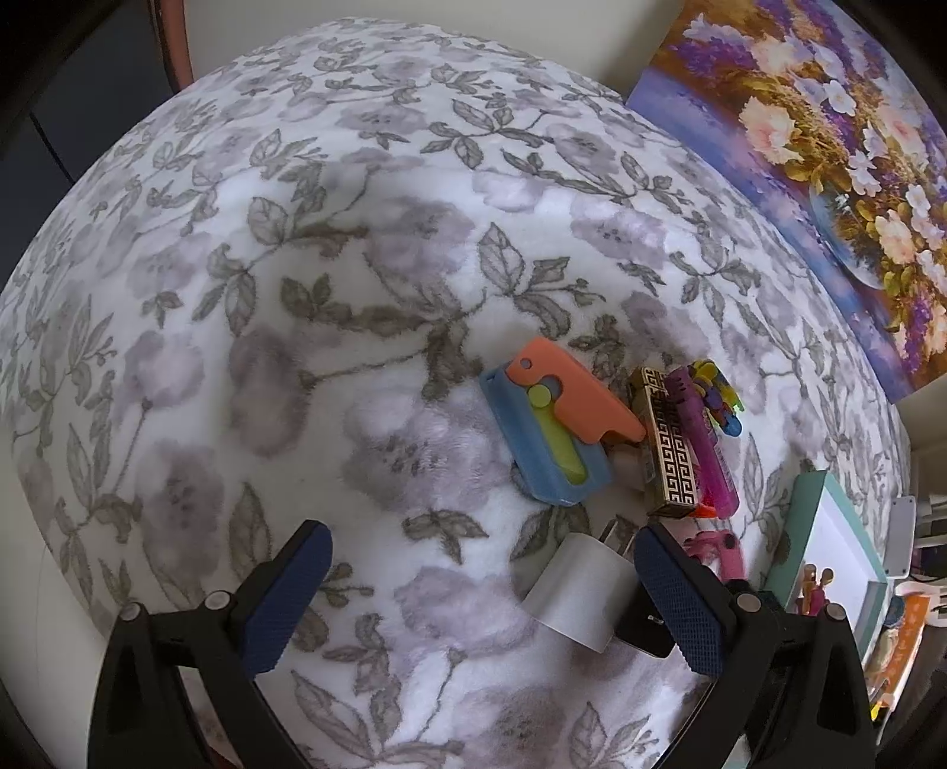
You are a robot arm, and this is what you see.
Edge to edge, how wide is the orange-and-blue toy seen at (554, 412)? About 5.2 centimetres.
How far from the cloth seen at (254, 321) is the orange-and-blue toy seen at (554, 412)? About 15.3 centimetres.
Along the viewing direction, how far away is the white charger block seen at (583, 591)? About 13.0 centimetres.
